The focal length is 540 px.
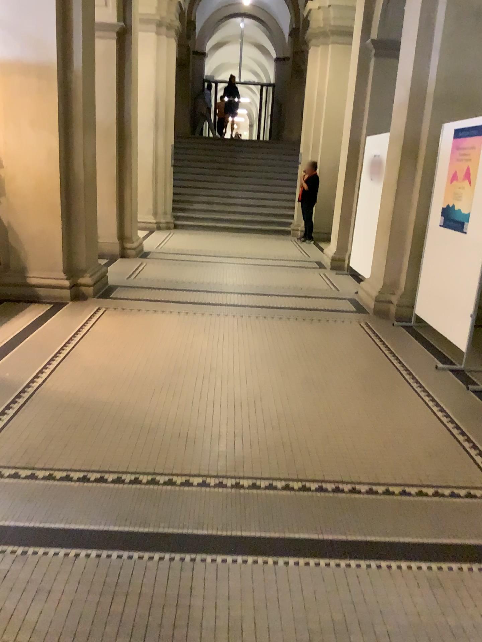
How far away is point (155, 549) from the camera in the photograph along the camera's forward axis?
2.07 m

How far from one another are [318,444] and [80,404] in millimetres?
1430

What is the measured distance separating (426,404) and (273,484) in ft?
4.83

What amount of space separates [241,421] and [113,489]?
94 centimetres

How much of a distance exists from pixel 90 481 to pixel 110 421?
60cm

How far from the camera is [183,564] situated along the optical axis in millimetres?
2004

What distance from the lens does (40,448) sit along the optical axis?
270 cm

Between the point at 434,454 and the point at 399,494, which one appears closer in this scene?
the point at 399,494

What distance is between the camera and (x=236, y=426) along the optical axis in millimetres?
3090

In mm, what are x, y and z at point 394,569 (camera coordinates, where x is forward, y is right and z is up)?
(2049, 587, -974)

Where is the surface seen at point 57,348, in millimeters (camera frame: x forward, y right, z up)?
(4086, -1386, -264)

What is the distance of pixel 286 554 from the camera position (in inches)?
82.3

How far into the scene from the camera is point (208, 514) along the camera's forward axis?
2.30 meters

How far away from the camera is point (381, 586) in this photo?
1956mm

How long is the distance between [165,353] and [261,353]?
2.47ft

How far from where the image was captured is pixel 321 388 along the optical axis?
3.68 m

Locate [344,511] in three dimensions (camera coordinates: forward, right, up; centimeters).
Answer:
(238, 46, -88)

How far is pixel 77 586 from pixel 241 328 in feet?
10.3

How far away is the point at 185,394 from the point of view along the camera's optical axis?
3.48 meters
